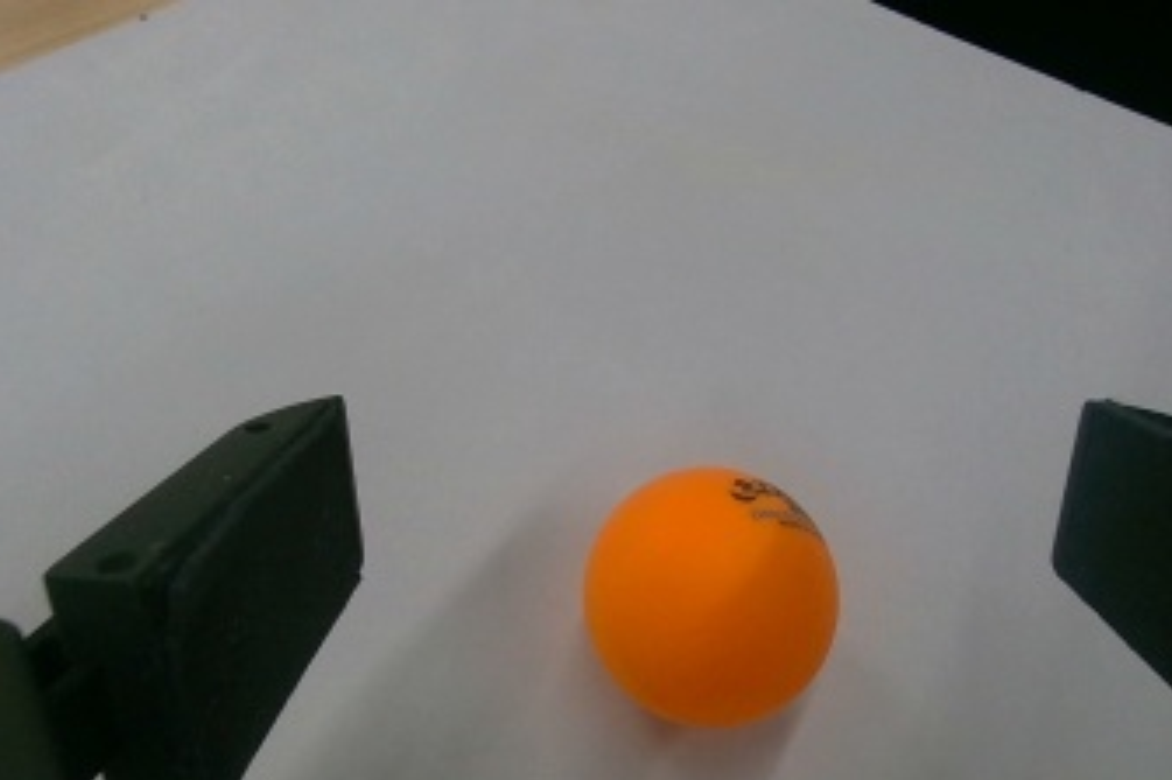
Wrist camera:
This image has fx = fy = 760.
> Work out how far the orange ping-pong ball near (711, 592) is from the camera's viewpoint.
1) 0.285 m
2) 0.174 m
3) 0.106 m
3) 0.106 m
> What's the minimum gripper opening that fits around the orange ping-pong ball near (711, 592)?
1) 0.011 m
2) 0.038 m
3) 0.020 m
2) 0.038 m
